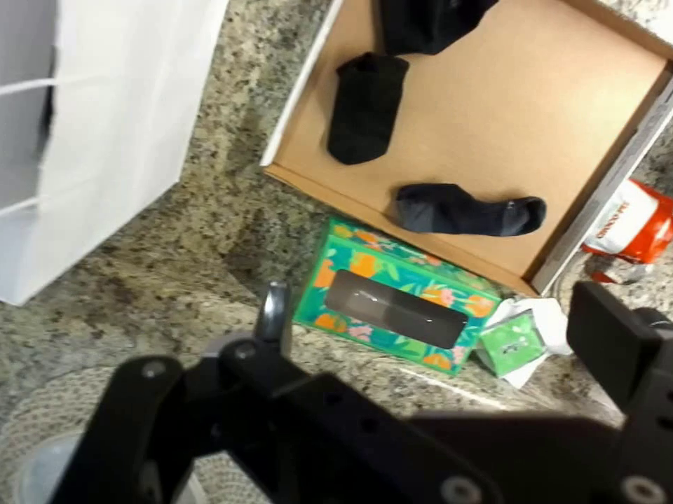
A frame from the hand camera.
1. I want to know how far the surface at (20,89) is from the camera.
479 mm
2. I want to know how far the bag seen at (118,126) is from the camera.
398 mm
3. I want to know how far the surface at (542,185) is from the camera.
656 mm
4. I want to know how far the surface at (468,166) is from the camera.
648 mm
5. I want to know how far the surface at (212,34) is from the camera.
562 mm
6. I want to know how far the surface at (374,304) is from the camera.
624 mm
